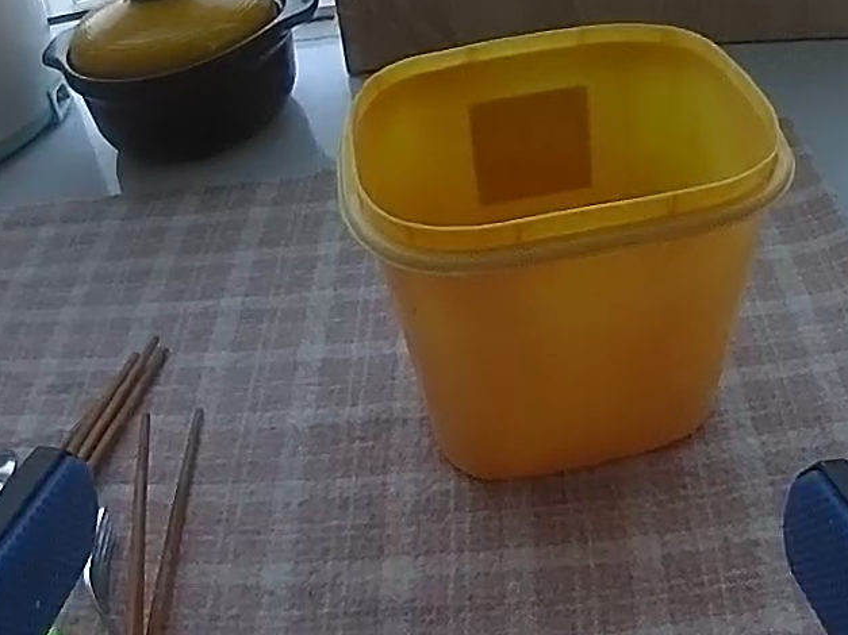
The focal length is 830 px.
is the yellow tub at pixel (580, 166) more than 220 mm across
Answer: no
Give the horizontal direction the yellow tub at pixel (580, 166) has to move in to be centred in the image.
Answer: left
